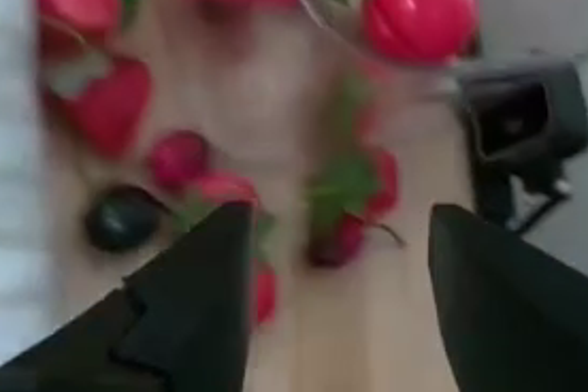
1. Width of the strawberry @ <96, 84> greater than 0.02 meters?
yes
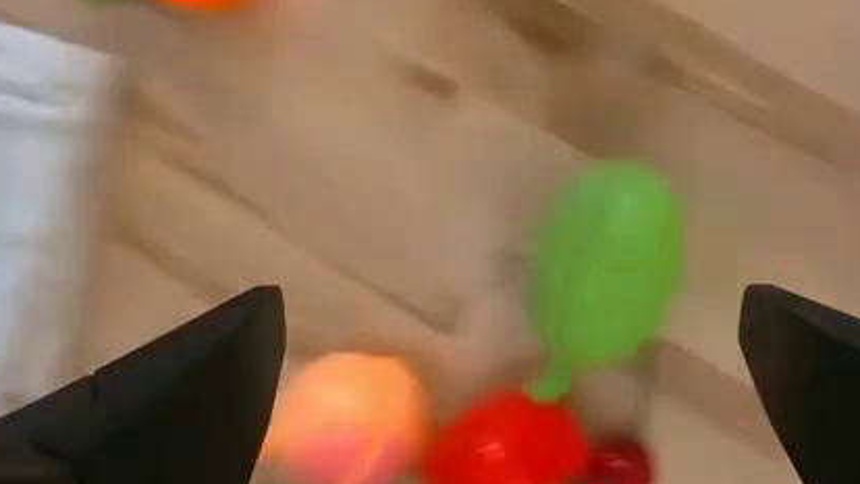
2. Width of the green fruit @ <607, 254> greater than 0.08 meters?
no
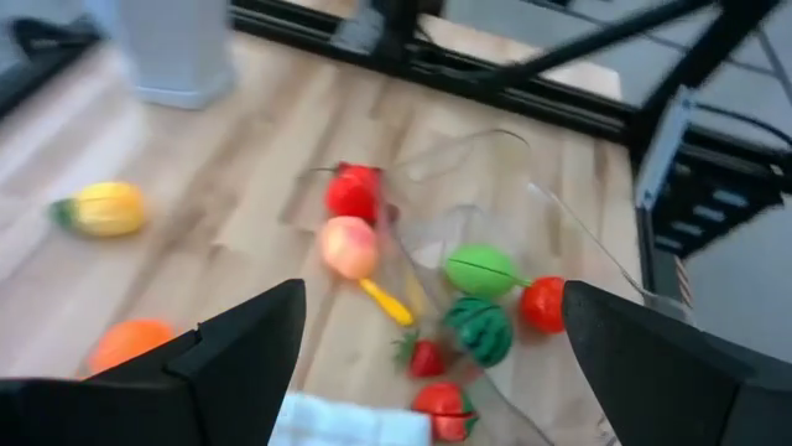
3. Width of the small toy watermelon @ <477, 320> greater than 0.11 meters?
no
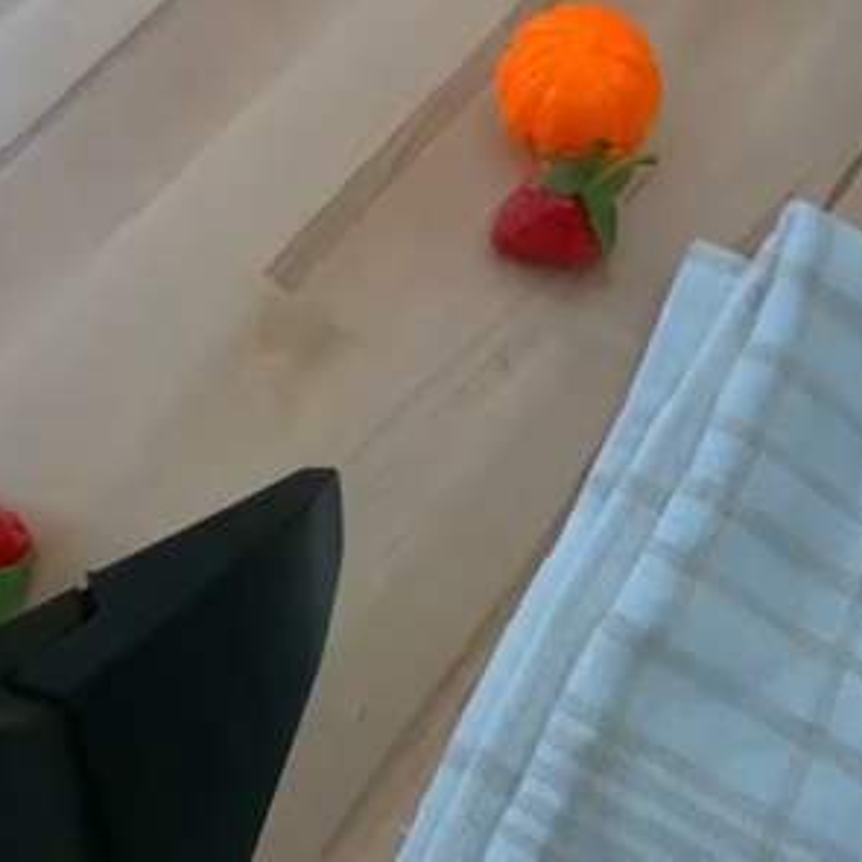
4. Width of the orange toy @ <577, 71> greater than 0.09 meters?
no
